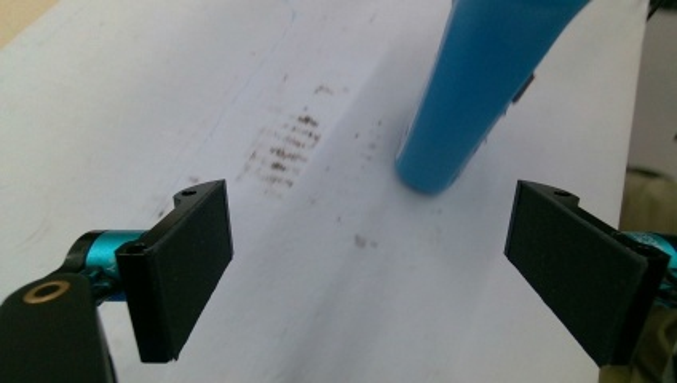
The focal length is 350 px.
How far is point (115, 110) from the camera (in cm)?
27.1
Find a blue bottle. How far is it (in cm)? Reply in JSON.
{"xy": [502, 32], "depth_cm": 13.0}
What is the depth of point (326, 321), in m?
0.21
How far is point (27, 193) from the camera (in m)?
0.24
